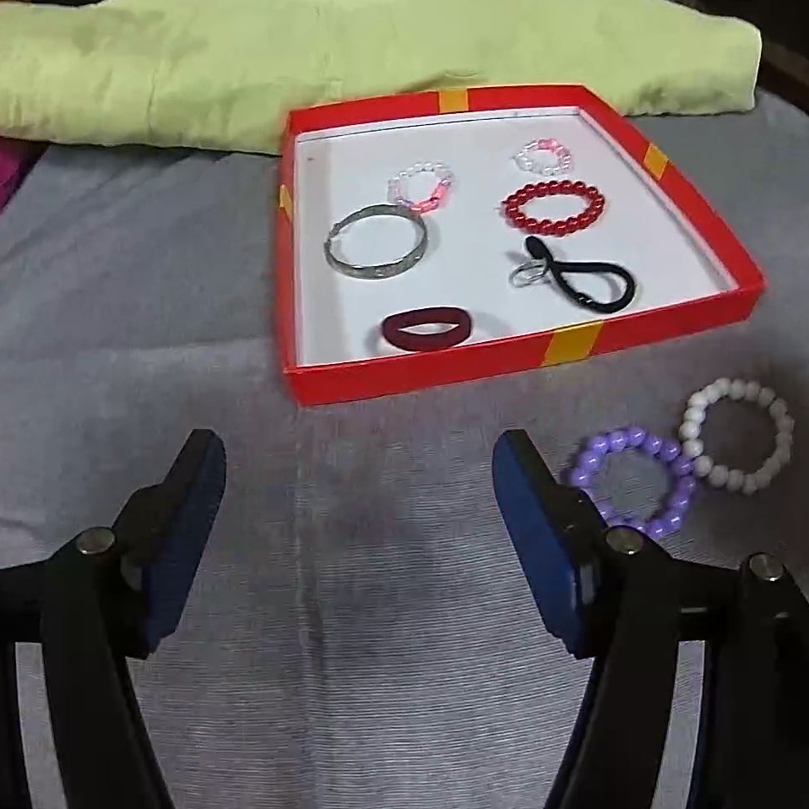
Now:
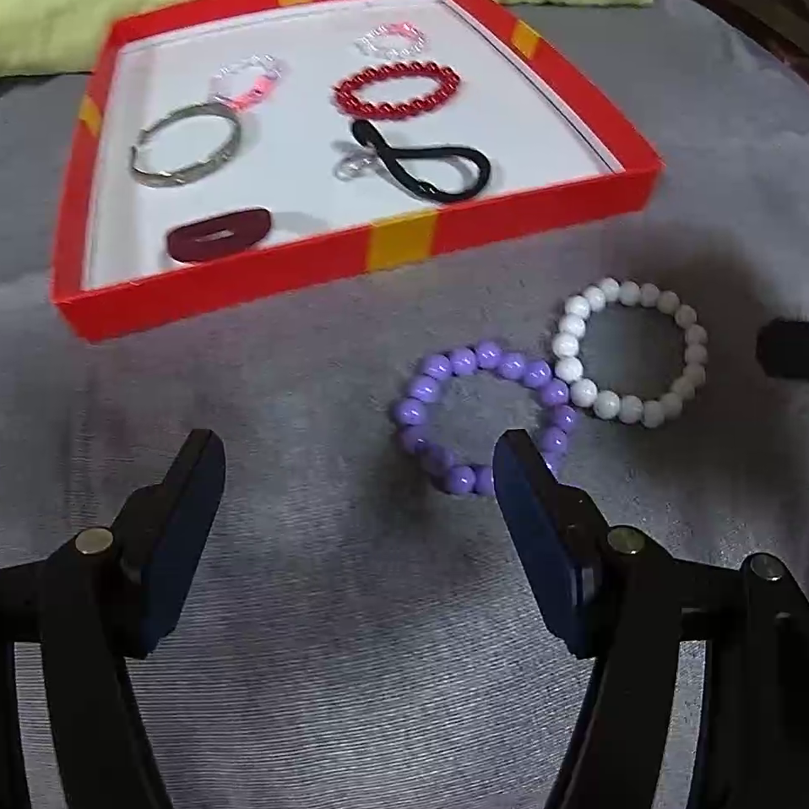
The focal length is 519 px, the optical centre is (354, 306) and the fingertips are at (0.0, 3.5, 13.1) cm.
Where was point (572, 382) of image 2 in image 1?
[694, 457]
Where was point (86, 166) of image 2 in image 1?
[289, 251]
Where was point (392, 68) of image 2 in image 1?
[548, 185]
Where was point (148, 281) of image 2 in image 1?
[371, 363]
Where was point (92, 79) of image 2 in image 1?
[278, 166]
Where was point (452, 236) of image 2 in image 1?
[607, 341]
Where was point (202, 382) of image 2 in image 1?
[407, 449]
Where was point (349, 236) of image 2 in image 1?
[534, 339]
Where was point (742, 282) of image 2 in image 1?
out of view
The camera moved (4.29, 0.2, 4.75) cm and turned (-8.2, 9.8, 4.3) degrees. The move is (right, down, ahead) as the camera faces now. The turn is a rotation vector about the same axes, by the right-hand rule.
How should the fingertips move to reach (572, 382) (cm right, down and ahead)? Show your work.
Same point in image 1: (694, 457)
Lens distortion: too large to triangulate
Depth ≈ 16.5 cm
Right of the camera ≈ 7.4 cm
Down from the camera ≈ 2.6 cm
Offset = (right, down, depth) - fingertips = (7.4, 2.6, 16.5) - (0.0, 3.5, 13.1) = (7.4, -0.9, 3.4) cm
Between the fingers? no
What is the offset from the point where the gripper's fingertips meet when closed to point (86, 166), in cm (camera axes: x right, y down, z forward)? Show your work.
Same point in image 1: (289, 251)
Lens distortion: too large to triangulate
Depth ≈ 23.3 cm
Right of the camera ≈ -13.7 cm
Down from the camera ≈ -7.1 cm
Offset = (right, down, depth) - fingertips = (-13.7, -7.1, 23.3) - (0.0, 3.5, 13.1) = (-13.7, -10.6, 10.2) cm
Between the fingers? no
